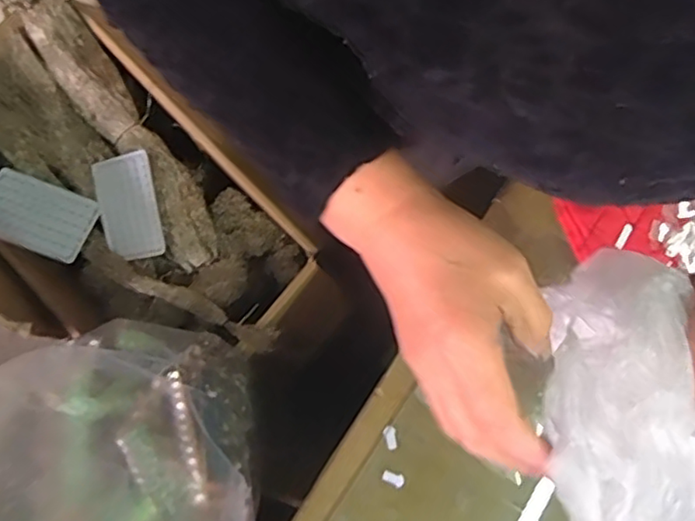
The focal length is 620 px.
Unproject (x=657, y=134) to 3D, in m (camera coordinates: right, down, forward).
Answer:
(0.108, -0.044, 0.212)

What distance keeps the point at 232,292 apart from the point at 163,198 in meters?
0.146

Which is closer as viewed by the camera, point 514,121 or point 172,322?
point 514,121

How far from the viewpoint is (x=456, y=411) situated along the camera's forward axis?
294mm

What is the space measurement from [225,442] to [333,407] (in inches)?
8.65

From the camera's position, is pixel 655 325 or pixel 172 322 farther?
pixel 172 322

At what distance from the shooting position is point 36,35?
0.731m

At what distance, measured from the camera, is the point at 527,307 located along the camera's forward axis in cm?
29.5

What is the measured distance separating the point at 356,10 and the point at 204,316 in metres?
0.575

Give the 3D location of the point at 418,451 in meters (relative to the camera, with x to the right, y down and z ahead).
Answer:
(0.058, 0.154, 0.525)

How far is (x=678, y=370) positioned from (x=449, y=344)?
12.8cm

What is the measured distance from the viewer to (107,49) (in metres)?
0.762

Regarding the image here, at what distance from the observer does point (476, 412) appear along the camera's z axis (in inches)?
11.12

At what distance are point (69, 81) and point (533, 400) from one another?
67.8 centimetres

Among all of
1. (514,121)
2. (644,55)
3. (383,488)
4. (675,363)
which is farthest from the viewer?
(383,488)

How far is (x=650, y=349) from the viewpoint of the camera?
0.323 m

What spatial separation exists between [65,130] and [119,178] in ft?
0.350

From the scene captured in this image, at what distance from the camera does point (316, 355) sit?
0.832 meters

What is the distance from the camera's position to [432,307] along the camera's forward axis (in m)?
0.282

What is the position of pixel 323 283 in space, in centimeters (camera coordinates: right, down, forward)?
(-3.3, 2.9, 84.5)

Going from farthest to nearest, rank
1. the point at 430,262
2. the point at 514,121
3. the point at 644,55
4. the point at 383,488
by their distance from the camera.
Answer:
the point at 383,488 → the point at 430,262 → the point at 514,121 → the point at 644,55

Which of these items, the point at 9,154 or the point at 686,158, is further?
the point at 9,154

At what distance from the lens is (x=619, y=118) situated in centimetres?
20.7
